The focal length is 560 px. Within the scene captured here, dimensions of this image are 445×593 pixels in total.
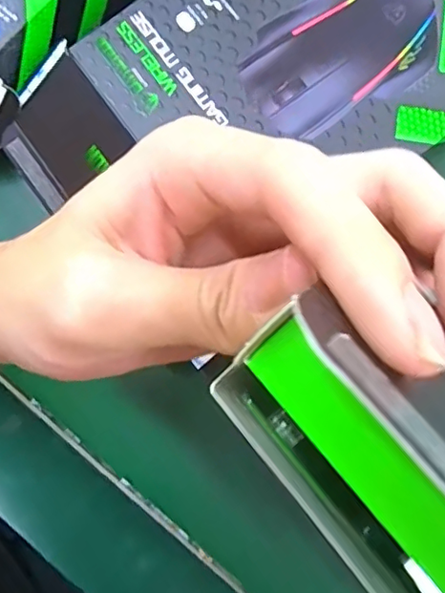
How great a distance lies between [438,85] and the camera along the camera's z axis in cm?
26.6

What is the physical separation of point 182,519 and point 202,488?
1.9cm

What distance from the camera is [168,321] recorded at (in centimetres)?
12.7

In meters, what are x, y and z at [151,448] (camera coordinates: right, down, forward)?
(-0.037, 0.082, 0.321)

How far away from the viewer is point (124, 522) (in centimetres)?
31.0

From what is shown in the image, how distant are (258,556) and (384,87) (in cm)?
25.4

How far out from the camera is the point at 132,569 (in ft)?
0.999

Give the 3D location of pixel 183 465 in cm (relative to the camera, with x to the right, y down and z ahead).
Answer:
(-1.9, 9.1, 32.0)

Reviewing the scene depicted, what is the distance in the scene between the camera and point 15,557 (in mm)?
424

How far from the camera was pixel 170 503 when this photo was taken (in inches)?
12.51

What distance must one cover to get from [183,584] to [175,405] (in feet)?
0.291

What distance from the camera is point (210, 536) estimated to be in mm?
314

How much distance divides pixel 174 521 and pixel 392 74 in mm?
262

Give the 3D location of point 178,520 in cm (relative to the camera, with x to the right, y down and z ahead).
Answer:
(-2.2, 11.9, 31.7)

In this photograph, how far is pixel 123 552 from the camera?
307mm

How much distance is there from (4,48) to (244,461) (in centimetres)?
25.8

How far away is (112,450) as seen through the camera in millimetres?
322
